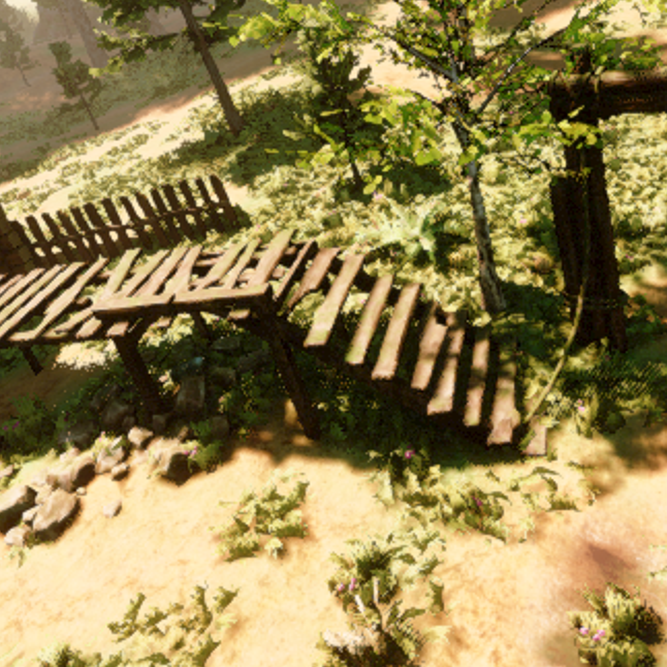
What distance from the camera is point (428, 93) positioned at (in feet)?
54.2

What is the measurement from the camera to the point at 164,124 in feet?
70.3

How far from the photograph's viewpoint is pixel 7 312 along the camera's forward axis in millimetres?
9072

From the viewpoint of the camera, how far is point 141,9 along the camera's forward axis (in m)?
14.6

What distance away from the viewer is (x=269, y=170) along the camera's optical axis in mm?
15173

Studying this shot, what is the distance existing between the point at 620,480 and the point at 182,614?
4423 mm

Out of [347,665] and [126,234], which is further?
[126,234]

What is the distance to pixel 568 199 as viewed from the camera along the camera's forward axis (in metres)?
7.04

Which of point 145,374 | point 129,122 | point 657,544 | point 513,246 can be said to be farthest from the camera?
point 129,122

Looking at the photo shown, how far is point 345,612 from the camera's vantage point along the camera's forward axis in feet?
21.4

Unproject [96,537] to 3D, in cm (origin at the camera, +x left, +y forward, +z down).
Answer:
(256, 777, 210)

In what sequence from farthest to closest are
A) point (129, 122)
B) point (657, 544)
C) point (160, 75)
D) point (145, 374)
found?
point (160, 75), point (129, 122), point (145, 374), point (657, 544)

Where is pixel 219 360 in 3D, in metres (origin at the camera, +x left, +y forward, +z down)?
(1.57, 9.49, 0.28)

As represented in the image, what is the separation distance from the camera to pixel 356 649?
6.08 meters

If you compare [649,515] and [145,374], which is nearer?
[649,515]

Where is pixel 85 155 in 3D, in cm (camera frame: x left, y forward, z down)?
(836, 2186, -614)

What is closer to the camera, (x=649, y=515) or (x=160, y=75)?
(x=649, y=515)

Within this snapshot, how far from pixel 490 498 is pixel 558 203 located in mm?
3176

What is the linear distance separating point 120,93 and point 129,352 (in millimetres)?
26968

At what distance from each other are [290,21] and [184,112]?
16331 millimetres

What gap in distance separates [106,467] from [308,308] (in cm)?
338

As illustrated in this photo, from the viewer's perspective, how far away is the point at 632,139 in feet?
40.2

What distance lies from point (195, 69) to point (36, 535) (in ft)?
85.3
